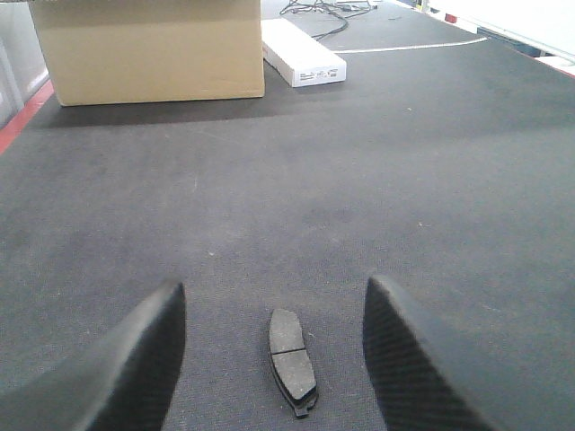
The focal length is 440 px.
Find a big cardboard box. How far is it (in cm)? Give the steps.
Position in the image: (112, 51)
Endpoints: (43, 53), (261, 44)
Size in the image = √((261 - 43)² + (53 - 44)²) = 218 px
Actual size ≈ 44.2 cm
Distance from the camera = focal length × actual size / size in the image = 440 × 44.2 / 218 = 89.2 cm
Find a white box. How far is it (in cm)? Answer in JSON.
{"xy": [302, 60], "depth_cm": 109.5}
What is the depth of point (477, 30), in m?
1.491
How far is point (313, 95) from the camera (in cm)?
101.7
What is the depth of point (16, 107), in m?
1.017
